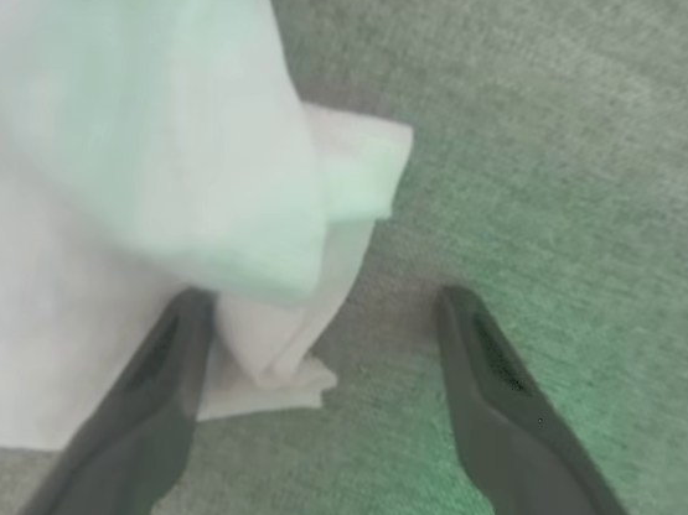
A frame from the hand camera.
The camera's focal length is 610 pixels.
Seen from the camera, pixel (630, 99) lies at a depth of 9.5 centimeters.
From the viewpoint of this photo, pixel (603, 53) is 9.3 centimeters away.
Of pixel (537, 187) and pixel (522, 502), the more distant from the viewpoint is pixel (537, 187).
